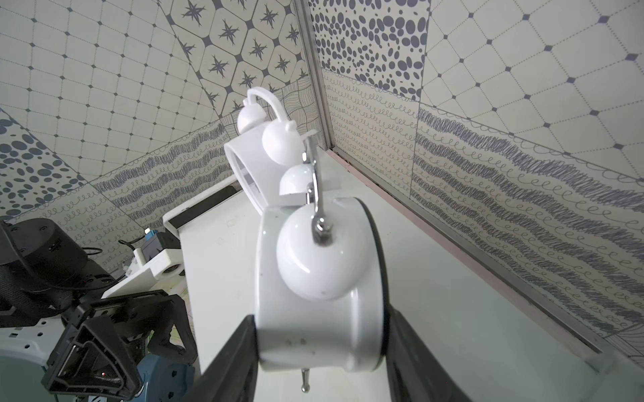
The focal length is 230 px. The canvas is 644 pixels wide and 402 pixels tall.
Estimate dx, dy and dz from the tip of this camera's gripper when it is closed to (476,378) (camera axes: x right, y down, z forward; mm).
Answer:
(88, 45, 32)

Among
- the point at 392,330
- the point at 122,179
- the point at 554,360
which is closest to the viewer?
the point at 392,330

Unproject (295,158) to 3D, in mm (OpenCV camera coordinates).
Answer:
(-17, -26, 166)

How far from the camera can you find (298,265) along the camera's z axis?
76mm

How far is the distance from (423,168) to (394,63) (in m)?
0.228

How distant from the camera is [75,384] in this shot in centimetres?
21.0

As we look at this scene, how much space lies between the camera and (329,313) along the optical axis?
8.1 cm

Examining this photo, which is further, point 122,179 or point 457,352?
point 122,179

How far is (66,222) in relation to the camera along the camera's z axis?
579 millimetres

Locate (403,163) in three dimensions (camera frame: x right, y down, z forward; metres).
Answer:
(0.223, -0.082, 0.594)

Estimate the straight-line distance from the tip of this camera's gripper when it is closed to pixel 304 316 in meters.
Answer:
0.019

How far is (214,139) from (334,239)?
27.30 inches

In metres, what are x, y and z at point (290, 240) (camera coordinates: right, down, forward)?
(-0.010, 0.014, 0.080)

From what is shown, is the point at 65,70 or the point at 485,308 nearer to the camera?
the point at 485,308

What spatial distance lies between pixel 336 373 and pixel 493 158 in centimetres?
41.3

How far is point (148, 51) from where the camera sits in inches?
19.74

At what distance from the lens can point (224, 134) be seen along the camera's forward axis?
681mm

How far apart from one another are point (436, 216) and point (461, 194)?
0.119 m

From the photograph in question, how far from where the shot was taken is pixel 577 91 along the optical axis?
26.4 centimetres

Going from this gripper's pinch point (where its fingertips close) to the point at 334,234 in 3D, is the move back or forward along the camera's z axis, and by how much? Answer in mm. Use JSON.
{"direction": "back", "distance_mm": 17}

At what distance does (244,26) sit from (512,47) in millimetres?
570

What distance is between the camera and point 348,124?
2.407 feet

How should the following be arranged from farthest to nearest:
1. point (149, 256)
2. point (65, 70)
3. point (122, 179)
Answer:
point (122, 179) → point (65, 70) → point (149, 256)

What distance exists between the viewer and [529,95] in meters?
0.304

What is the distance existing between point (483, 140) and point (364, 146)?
1.197 feet

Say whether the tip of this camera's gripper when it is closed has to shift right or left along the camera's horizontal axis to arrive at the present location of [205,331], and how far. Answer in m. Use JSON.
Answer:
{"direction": "left", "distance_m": 0.090}
